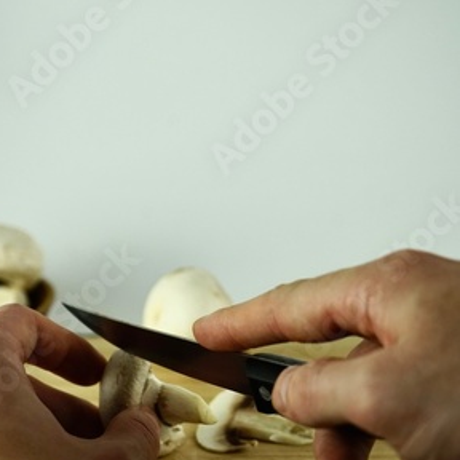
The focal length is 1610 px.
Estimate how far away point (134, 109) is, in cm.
97.2
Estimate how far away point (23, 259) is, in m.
0.847
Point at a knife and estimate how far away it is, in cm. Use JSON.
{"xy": [192, 358], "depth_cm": 67.1}
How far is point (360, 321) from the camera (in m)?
0.591
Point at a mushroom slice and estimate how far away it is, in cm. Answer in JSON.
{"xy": [246, 425], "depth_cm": 71.8}
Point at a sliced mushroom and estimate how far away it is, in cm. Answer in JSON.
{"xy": [149, 393], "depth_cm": 68.8}
